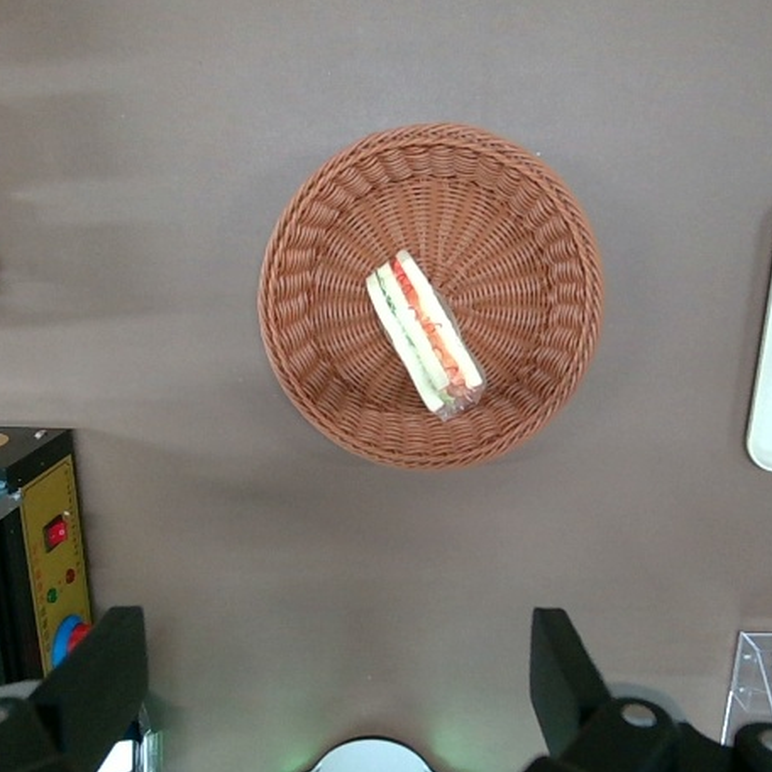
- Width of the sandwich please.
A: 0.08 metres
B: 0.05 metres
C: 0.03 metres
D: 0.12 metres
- B
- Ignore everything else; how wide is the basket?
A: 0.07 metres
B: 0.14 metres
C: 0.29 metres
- C
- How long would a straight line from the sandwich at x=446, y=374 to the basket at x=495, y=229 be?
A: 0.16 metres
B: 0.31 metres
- A
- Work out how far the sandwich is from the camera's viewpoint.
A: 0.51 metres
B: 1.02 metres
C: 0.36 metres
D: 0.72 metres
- A
